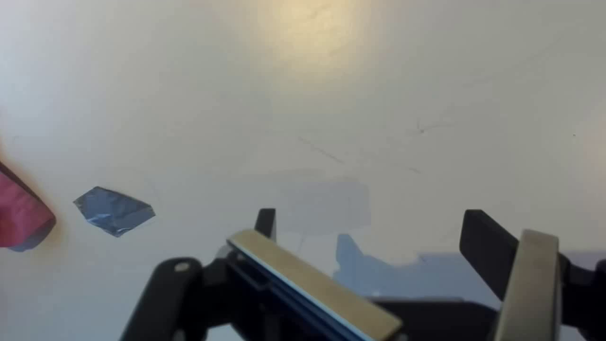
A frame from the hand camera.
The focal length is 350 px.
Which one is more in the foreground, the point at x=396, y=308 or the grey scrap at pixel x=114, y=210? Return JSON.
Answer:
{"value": "point at x=396, y=308"}
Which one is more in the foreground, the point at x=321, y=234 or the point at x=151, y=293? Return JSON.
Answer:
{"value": "point at x=151, y=293"}
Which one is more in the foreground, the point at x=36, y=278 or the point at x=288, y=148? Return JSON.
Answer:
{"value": "point at x=288, y=148"}
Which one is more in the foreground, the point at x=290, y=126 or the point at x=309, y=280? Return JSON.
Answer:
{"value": "point at x=309, y=280"}
